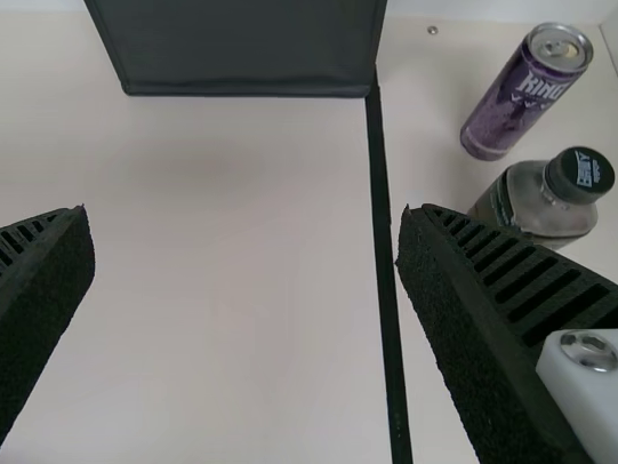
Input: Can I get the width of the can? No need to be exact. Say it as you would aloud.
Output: Fifty-six millimetres.
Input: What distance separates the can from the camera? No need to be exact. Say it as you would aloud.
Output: Four hundred millimetres.
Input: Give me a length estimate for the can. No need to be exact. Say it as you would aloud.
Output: One hundred fifty-seven millimetres.
